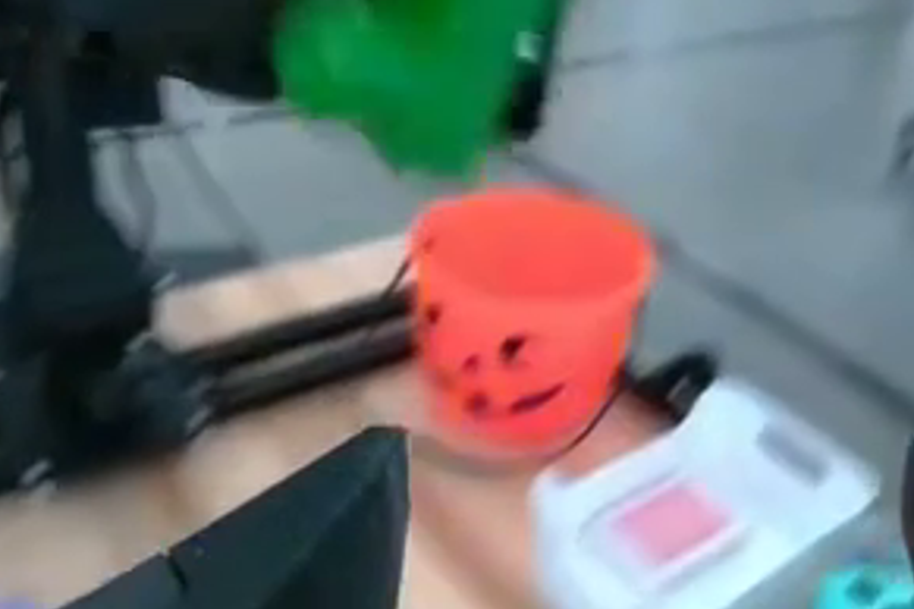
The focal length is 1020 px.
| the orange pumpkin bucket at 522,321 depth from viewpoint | 69.0 cm. |
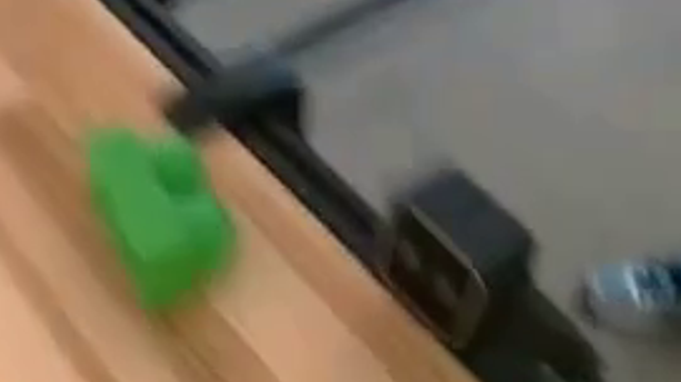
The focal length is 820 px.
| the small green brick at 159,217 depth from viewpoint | 28.0 cm. |
